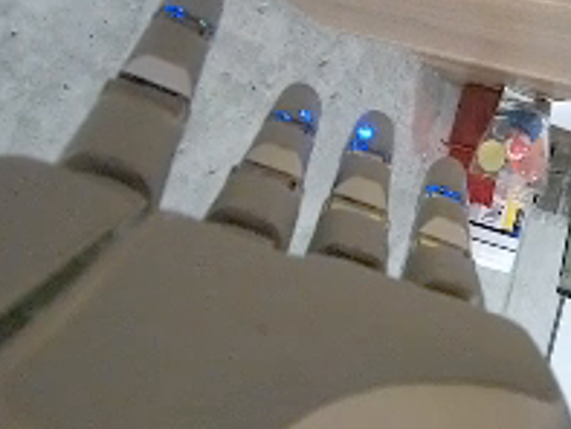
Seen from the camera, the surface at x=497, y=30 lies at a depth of 14.8 in.
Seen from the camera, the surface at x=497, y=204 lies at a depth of 33.4 in.
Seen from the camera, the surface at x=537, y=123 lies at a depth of 26.5 in.
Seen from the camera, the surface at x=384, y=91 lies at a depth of 26.7 in.
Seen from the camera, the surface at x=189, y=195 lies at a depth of 19.7 in.
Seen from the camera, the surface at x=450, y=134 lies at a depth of 30.4 in.
